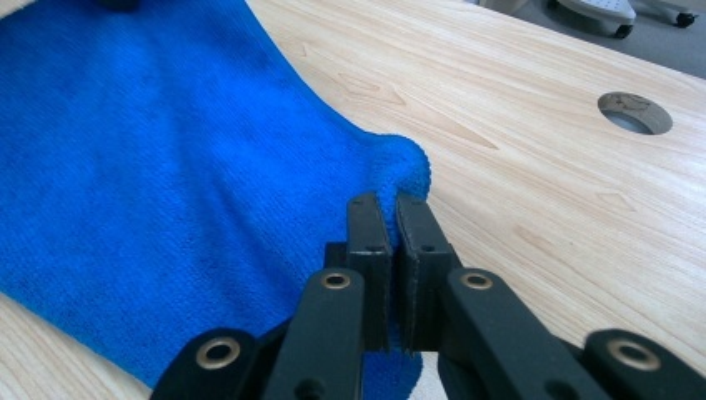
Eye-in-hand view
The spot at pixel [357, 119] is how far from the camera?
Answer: 252 millimeters
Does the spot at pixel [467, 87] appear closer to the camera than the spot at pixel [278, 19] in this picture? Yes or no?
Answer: yes
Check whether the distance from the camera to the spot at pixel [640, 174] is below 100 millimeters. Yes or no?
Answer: no
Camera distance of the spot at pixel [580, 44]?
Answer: 326 millimeters
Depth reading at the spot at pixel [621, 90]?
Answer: 282 millimeters
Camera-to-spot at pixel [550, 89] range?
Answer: 281 millimeters
